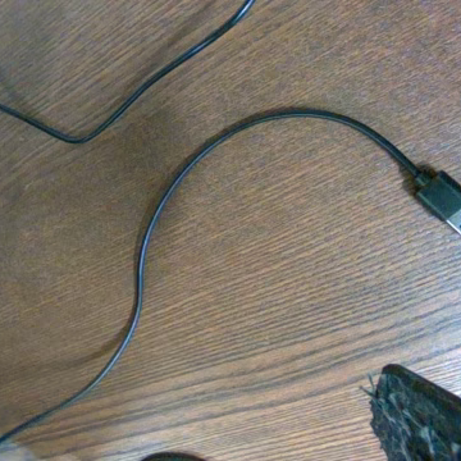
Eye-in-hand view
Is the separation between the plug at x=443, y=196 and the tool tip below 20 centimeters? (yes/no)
Yes.
